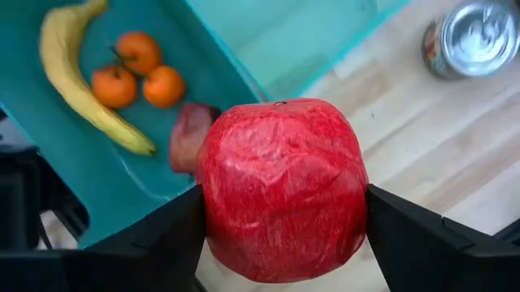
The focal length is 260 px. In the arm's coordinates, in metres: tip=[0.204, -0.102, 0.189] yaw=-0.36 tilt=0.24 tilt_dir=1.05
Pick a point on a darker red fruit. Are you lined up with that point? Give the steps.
Darker red fruit: pixel (282, 178)
Spot straight below the gripper: (286, 194)
Gap right in the picture: about -0.005 m
Gap up in the picture: about 0.012 m
Picture right, in the arm's axes = (cos(yaw), sin(yaw)) = (cos(-0.36), sin(-0.36)) = (0.936, -0.352)
Picture up, in the arm's axes = (-sin(yaw), cos(yaw)) = (0.352, 0.936)
Move = gap right * picture right + gap up * picture up = -0.005 * (0.936, -0.352) + 0.012 * (0.352, 0.936) = (0.000, 0.013) m
New position = tip + move = (0.204, -0.102) + (0.000, 0.013) = (0.204, -0.089) m
Distance to move = sqrt(0.000^2 + 0.013^2) = 0.013 m
Lined up (within 0.02 m)? 0.013 < 0.02, so yes
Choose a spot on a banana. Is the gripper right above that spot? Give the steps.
Banana: pixel (67, 19)
Spot straight below the gripper: (286, 194)
Gap right in the picture: about -0.205 m
Gap up in the picture: about 0.136 m
Picture right, in the arm's axes = (cos(yaw), sin(yaw)) = (cos(-0.36), sin(-0.36)) = (0.936, -0.352)
Picture up, in the arm's axes = (-sin(yaw), cos(yaw)) = (0.352, 0.936)
Move = gap right * picture right + gap up * picture up = -0.205 * (0.936, -0.352) + 0.136 * (0.352, 0.936) = (-0.144, 0.199) m
New position = tip + move = (0.204, -0.102) + (-0.144, 0.199) = (0.060, 0.097) m
Distance to move = sqrt((-0.144)^2 + 0.199^2) = 0.246 m
Lined up (within 0.02 m)? 0.246 >= 0.02, so no
